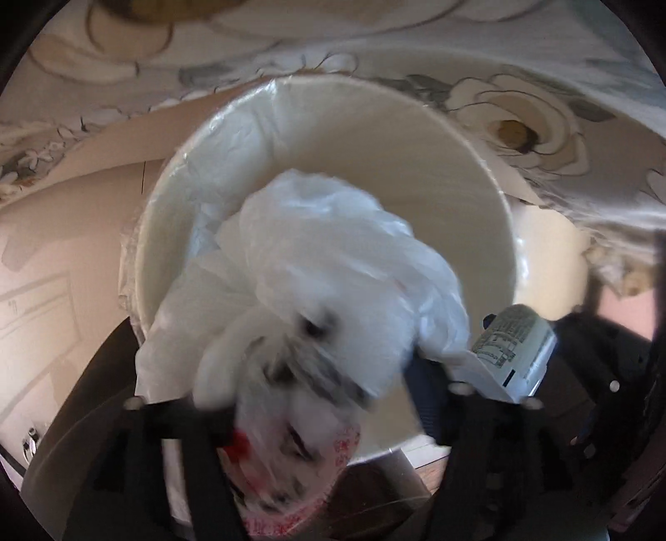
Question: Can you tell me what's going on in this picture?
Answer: A black gripper is holding a crumpled white plastic bag with red and black printing over a round cream bin, next to flower-patterned fabric.

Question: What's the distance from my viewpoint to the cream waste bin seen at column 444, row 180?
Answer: 7 inches

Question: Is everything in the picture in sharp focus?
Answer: No, the plastic bag and gripper look blurry.

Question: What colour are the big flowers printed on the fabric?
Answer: The big flowers are a creamy white with brownish-yellow centres.

